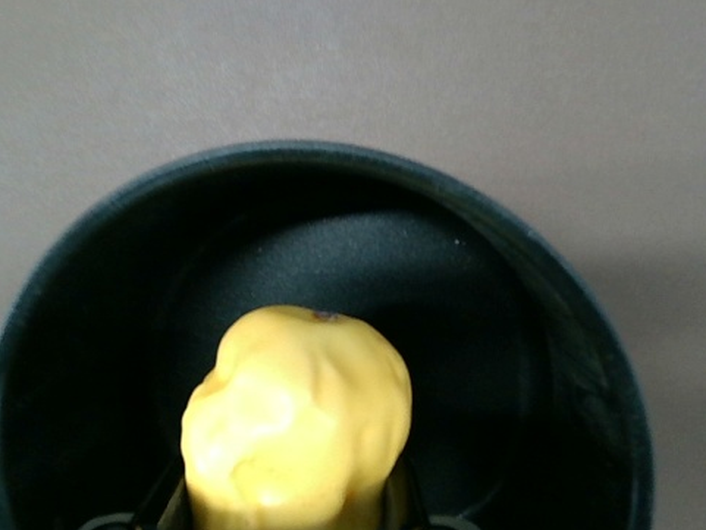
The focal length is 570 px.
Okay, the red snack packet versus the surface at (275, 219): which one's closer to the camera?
no red snack packet in view
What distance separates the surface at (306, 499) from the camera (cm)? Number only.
13.7
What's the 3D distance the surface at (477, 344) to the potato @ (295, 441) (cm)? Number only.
9.6
